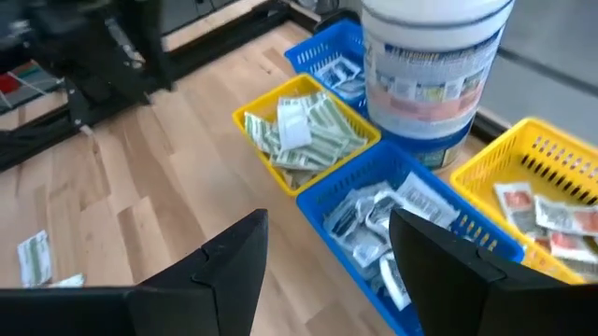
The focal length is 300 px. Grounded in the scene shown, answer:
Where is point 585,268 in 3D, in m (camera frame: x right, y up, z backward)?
(0.228, -0.081, -0.243)

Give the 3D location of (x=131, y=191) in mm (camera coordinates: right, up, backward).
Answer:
(-237, -32, -408)

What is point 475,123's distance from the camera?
346 mm

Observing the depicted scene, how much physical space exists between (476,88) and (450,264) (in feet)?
0.731

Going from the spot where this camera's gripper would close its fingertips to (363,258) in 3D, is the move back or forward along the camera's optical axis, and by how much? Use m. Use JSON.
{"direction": "forward", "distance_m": 0.143}

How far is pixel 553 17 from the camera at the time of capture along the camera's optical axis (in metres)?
1.746

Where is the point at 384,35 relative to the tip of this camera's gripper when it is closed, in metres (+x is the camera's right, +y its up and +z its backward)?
(0.048, 0.117, -0.113)

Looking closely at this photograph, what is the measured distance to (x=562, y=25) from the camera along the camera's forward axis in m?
1.687

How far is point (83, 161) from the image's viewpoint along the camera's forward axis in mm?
463

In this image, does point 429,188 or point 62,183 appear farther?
point 62,183

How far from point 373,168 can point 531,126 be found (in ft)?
0.505

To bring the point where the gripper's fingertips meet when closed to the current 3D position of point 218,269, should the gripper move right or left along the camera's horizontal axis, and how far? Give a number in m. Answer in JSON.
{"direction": "left", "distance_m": 0.029}

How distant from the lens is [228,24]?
0.609 meters

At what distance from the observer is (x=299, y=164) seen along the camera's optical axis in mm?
318

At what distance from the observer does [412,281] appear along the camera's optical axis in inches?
3.45

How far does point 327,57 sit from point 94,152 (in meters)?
0.394

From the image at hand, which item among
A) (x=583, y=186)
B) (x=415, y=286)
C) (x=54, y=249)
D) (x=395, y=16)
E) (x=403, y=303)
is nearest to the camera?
(x=415, y=286)

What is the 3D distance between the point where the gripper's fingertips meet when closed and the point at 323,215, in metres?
0.200

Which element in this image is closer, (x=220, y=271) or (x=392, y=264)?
(x=220, y=271)

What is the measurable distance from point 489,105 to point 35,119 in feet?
5.399

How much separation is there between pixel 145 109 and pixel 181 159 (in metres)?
0.160

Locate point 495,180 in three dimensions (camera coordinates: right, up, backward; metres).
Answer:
(0.197, -0.013, -0.310)

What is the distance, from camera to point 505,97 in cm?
144.8

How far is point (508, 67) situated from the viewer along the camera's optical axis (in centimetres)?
156.4

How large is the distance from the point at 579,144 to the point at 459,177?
0.356ft

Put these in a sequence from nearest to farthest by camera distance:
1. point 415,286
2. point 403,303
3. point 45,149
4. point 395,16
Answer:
point 415,286 < point 395,16 < point 403,303 < point 45,149

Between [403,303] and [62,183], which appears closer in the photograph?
[403,303]
